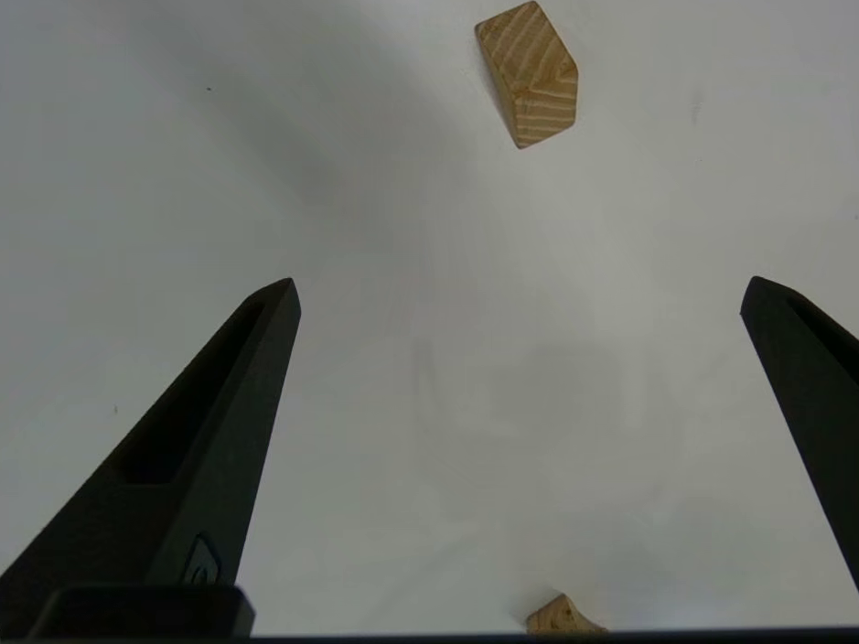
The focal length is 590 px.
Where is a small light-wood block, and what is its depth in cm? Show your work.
Position in the image: (524, 50)
Endpoints: (496, 85), (572, 58)
Size in the image = √((572 - 496)² + (85 - 58)²) = 81 px
Physical size ≈ 2.8 cm
Depth = focal length × physical size / size in the image = 590 × 2.8 / 81 = 20.4 cm
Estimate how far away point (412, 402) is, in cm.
27.5
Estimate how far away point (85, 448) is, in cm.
24.9
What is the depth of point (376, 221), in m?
0.23
